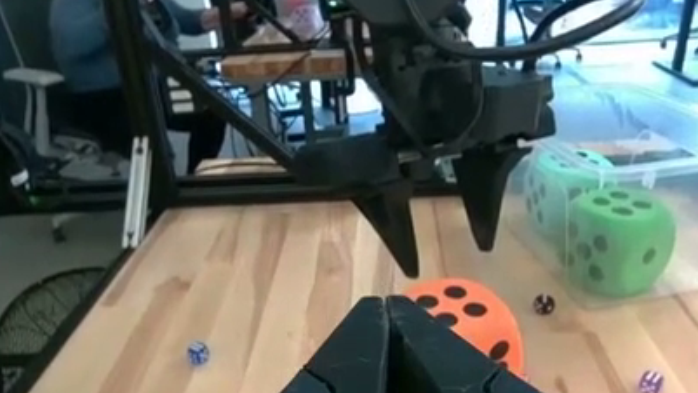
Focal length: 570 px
Compared with 5 cm, is the bright green die at (624, 223) wider? Reply YES or NO. YES
which way should the tiny purple die at (650, 385) move sideways to be horizontally centered in the image? one word please. left
Toward the tiny purple die at (650, 385), does the bright green die at (624, 223) need to move up or down in the image? down
